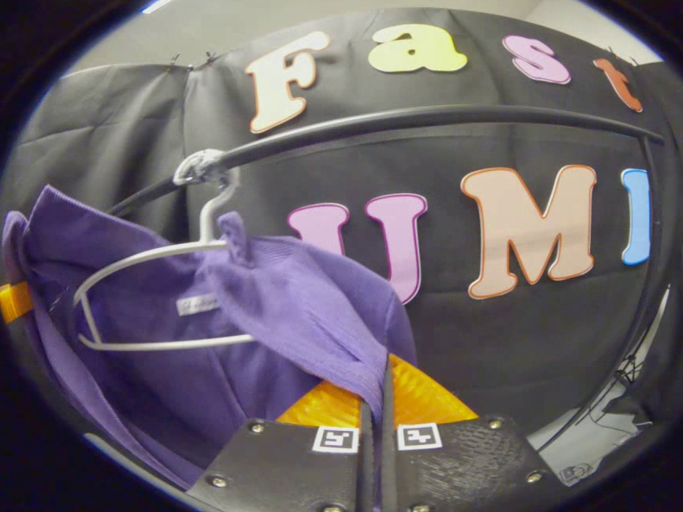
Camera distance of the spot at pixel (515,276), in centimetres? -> 45.3 centimetres or so.
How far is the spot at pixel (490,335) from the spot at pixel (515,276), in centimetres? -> The distance is about 17.9 centimetres.
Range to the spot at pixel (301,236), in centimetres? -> Its depth is about 57.4 centimetres.
